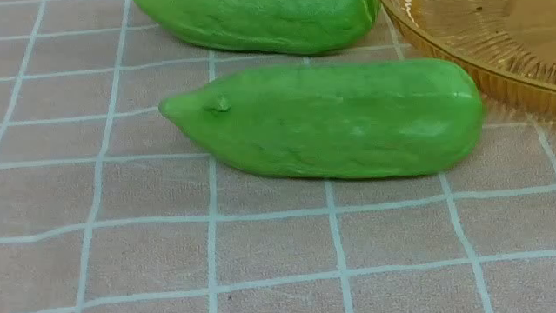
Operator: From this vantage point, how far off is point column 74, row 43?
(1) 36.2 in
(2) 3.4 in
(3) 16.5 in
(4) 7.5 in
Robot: 3
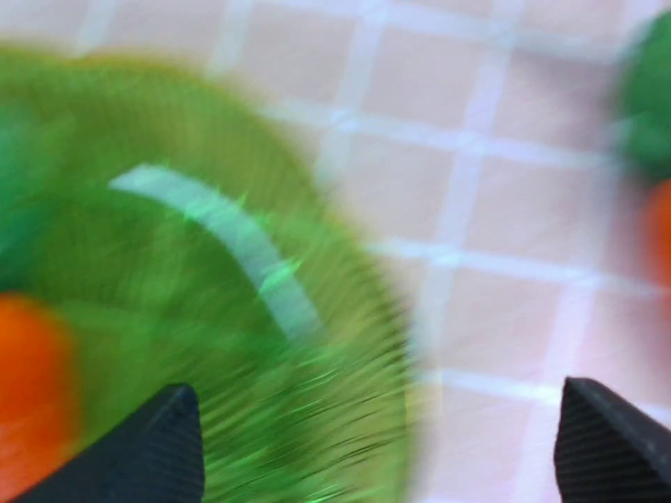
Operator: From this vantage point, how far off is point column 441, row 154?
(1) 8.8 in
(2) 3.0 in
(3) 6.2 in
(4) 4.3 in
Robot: 1
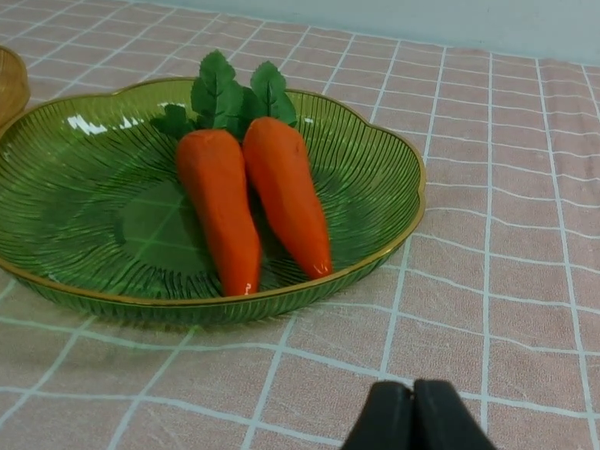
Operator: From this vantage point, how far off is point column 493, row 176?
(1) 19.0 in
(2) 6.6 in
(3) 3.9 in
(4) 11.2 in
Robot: 1
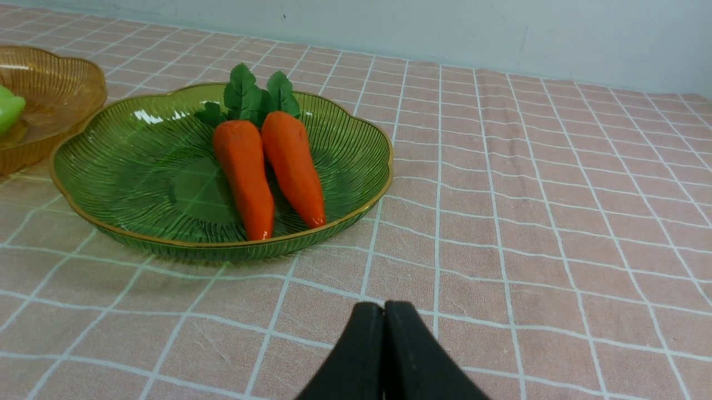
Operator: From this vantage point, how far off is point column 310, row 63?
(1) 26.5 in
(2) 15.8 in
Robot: 1
